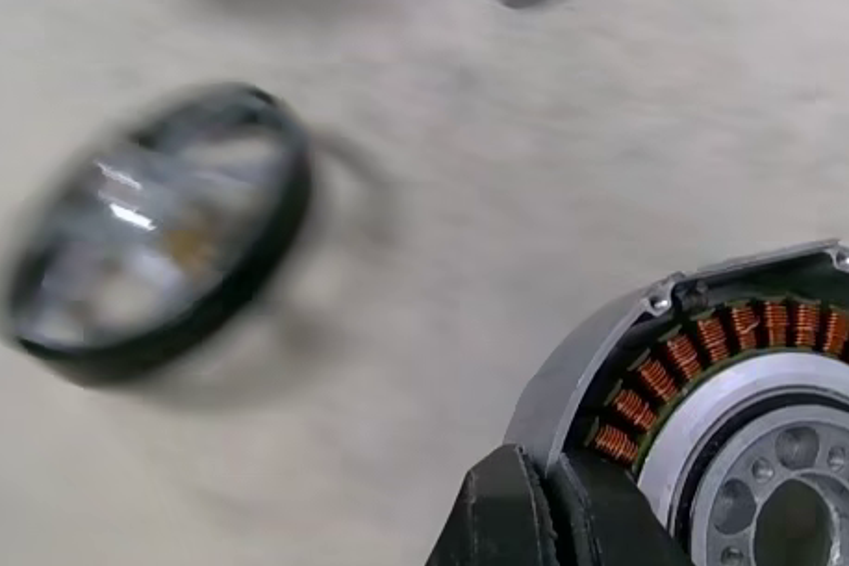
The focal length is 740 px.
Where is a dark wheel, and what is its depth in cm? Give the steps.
Location: (156, 234)
Edges: (49, 362), (276, 102)
Apparent size = sqrt((276 - 49)**2 + (362 - 102)**2) = 345 px
Real size ~ 8.1 cm
Distance from the camera = focal length * real size / apparent size = 740 * 8.1 / 345 = 17.4 cm
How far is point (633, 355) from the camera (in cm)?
10.6
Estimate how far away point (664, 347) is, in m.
0.11
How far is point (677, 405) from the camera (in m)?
0.10
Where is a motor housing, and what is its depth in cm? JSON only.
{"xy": [810, 537], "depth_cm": 11.1}
